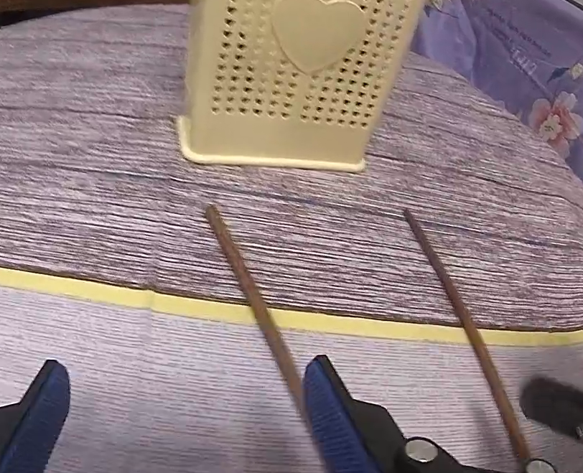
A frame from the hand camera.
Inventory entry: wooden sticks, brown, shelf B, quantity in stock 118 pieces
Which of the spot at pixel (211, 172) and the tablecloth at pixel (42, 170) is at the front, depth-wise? the tablecloth at pixel (42, 170)
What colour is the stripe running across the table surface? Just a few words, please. Yellow
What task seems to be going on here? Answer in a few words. Putting thin sticks into a holder
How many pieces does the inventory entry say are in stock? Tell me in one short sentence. The entry lists 118 pieces in stock.
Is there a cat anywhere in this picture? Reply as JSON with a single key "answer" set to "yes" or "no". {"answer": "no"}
